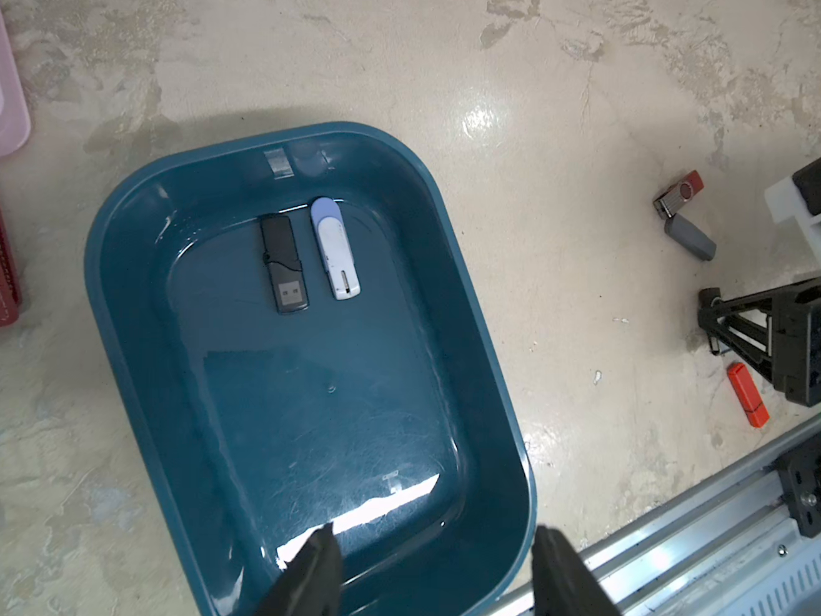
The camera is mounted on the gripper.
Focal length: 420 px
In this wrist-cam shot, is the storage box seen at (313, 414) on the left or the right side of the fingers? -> left
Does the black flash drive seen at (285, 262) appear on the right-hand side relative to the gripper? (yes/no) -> no
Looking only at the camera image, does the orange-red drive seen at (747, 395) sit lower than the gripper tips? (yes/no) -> no
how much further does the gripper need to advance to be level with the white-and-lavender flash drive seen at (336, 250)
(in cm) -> 18.3 cm
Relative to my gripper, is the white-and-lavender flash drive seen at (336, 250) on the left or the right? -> left
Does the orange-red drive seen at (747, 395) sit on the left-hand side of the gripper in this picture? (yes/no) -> no
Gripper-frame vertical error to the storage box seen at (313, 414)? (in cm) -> 7.7 cm down
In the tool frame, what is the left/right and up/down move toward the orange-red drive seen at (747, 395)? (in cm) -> 27.4 cm right and 14.3 cm down
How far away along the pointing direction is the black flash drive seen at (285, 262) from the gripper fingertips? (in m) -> 0.171 m
